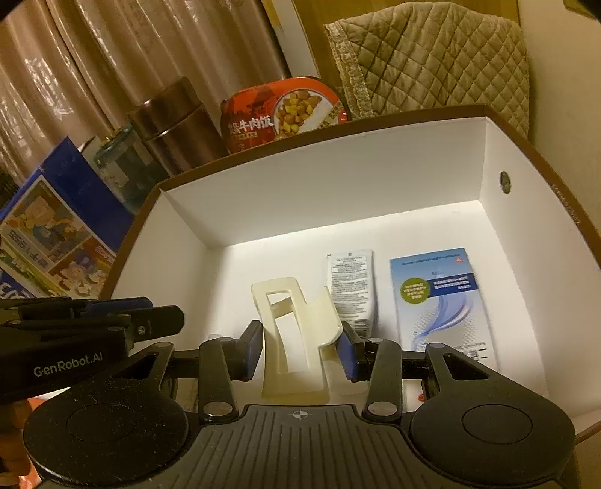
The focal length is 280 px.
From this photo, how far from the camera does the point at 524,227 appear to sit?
0.17m

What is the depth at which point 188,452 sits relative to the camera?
0.139ft

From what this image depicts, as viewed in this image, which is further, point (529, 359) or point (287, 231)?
point (287, 231)

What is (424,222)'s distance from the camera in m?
0.27

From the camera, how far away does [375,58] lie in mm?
349

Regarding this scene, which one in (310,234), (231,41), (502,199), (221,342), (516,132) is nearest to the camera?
(221,342)

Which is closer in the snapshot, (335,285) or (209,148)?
(335,285)

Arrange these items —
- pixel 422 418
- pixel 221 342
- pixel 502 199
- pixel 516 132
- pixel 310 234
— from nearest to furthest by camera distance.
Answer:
pixel 422 418, pixel 221 342, pixel 516 132, pixel 502 199, pixel 310 234

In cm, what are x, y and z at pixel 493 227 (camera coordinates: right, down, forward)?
(19.9, -3.4, 23.8)

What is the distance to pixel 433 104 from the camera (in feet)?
1.29

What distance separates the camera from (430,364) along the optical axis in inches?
3.01

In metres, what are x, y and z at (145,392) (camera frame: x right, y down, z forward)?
(-0.039, 0.033, 0.058)

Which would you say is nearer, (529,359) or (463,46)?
(529,359)

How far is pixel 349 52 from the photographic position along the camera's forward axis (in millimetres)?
339

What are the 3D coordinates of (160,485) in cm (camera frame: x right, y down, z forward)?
(-2.4, 3.9, 3.3)

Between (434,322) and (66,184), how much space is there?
377 millimetres

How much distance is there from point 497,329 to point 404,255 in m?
0.11

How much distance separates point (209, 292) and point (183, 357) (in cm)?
23.4

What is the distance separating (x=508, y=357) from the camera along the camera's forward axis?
6.64 inches

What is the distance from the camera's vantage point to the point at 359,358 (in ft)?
0.32

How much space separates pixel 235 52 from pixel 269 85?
94.5 cm

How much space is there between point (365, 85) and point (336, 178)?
0.25 meters

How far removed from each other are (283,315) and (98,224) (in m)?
0.27
